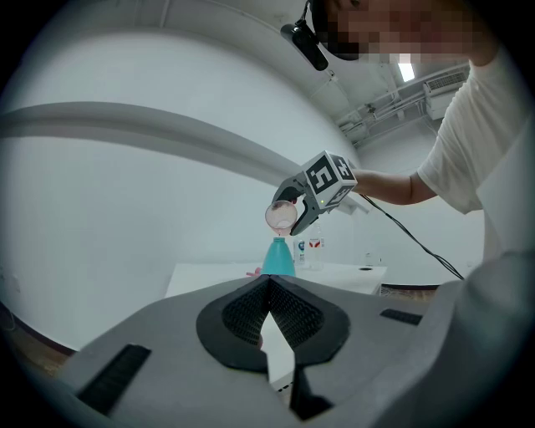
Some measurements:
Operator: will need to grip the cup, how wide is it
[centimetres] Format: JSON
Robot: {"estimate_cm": 8.2}
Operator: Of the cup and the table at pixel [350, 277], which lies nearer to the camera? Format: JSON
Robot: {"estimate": "cup"}
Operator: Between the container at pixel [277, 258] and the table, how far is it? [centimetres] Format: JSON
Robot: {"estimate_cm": 36.1}
